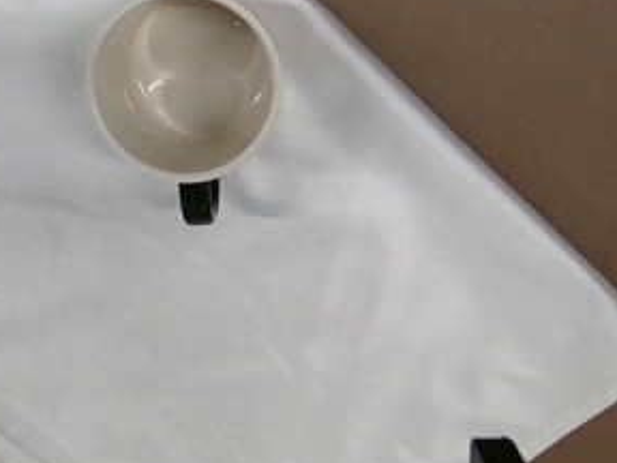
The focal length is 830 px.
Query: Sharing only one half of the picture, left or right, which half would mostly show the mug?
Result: Left.
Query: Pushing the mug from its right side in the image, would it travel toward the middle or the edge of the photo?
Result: The edge.
